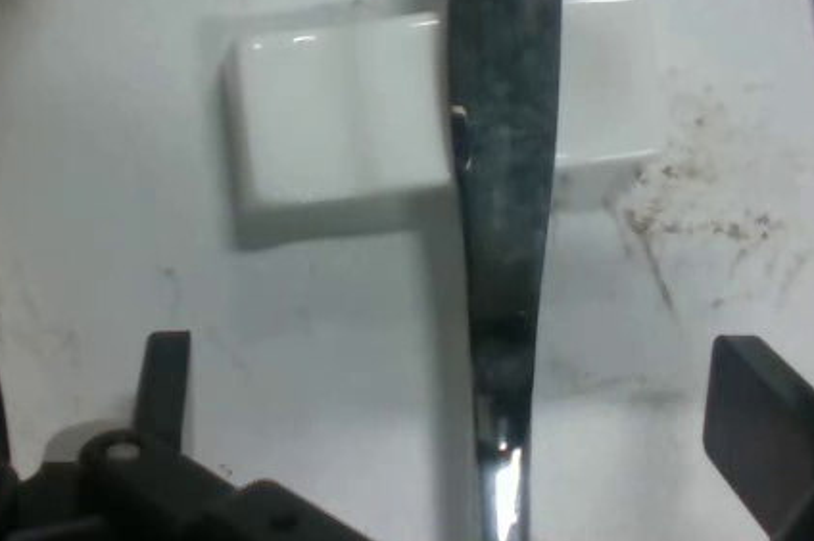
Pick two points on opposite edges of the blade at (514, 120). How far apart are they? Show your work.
Actual size ≈ 1.6 cm
Edges: (452, 118), (555, 122)
Size in the image = √((555 - 452)² + (122 - 118)²) = 103 px
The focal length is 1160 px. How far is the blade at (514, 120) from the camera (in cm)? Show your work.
Distance = focal length · actual size / size in the image = 1160 · 1.6 / 103 = 18.0 cm
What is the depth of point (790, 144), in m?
0.201
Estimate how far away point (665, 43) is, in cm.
20.3
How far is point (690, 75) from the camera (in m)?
0.202
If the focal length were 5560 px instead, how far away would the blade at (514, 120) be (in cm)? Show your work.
Distance = focal length · actual size / size in the image = 5560 · 1.6 / 103 = 86.4 cm
